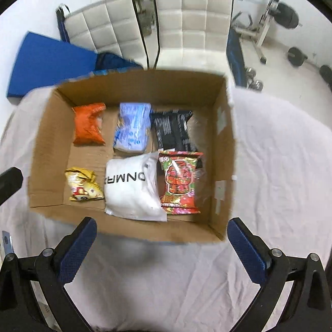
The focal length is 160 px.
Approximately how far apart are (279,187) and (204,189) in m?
0.181

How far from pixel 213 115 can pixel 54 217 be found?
1.145ft

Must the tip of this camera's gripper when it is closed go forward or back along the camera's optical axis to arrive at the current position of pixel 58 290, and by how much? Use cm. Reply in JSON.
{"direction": "back", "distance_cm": 8.9}

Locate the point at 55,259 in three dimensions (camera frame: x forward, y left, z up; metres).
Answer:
(0.057, 0.059, -0.049)

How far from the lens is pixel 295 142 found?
11.46 inches

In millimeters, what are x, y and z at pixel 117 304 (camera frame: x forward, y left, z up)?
(247, 112, -319)

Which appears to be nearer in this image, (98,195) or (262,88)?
(98,195)

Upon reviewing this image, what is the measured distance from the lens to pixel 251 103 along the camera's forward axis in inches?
12.21

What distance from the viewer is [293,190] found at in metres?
0.277

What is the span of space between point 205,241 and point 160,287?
7.14 inches

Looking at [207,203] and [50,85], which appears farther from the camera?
[50,85]

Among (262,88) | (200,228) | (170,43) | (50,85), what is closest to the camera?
(200,228)

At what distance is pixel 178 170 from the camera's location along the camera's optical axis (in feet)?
0.860

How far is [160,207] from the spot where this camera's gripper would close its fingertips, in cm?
11.3

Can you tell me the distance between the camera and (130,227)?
8.87 inches

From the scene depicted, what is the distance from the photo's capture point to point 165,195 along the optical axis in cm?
25.9

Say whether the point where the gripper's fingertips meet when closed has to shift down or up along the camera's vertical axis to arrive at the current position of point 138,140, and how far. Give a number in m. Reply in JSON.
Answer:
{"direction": "up", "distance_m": 0.090}

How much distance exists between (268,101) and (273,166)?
166 mm

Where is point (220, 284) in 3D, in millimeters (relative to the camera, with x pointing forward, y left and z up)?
(249, -119, -249)

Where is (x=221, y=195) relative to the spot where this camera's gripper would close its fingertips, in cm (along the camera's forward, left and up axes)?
(9.5, -8.4, 0.1)

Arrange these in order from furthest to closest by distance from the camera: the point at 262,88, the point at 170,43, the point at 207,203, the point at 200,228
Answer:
1. the point at 262,88
2. the point at 170,43
3. the point at 207,203
4. the point at 200,228

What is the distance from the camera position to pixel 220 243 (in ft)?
0.881

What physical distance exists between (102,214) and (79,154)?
146 mm

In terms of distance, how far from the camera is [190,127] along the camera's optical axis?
0.306 m

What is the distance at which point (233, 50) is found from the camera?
1.032m

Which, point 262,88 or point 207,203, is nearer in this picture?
point 207,203

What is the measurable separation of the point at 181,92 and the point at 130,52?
2.275 feet
